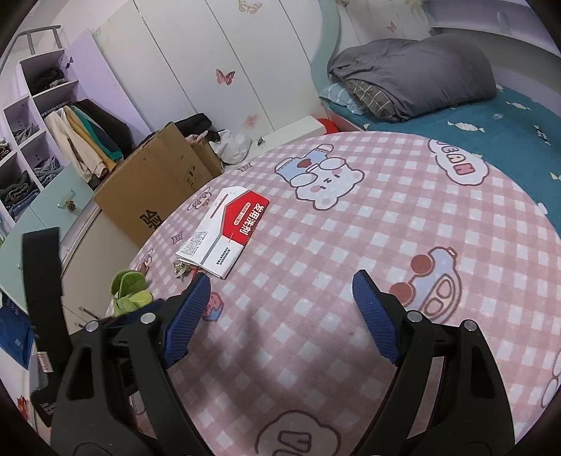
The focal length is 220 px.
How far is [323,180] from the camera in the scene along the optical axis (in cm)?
23.8

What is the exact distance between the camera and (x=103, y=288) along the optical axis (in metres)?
0.65

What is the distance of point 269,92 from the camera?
1.23 m

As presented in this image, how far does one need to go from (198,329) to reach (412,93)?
0.98m

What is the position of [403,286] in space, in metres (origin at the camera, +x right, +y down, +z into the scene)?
(0.080, 0.047, 0.121)

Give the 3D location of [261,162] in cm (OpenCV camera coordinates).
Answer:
(-3.3, -8.6, 34.1)

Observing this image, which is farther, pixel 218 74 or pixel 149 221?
pixel 218 74

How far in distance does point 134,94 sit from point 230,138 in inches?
30.95

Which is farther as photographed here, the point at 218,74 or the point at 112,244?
the point at 218,74

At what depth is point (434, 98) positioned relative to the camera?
651 mm

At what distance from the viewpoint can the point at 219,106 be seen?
123.9 cm

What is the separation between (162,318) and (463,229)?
7.67 inches

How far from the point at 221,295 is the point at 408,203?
7.30 inches

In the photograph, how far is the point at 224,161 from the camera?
1259 mm

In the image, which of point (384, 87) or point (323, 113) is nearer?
point (384, 87)

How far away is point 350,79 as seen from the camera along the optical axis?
2.863ft

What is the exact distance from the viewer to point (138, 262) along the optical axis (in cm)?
30.4

